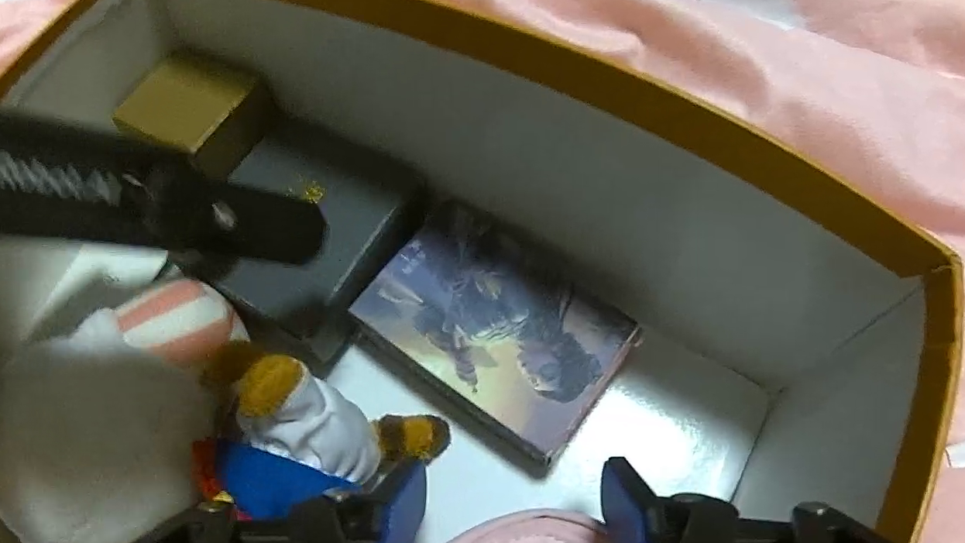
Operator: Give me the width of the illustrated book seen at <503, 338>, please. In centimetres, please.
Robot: about 4.8 centimeters
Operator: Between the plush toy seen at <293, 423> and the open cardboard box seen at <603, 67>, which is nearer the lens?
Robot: the open cardboard box
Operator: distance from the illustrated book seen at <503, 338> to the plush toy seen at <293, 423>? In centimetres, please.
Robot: about 7.3 centimeters
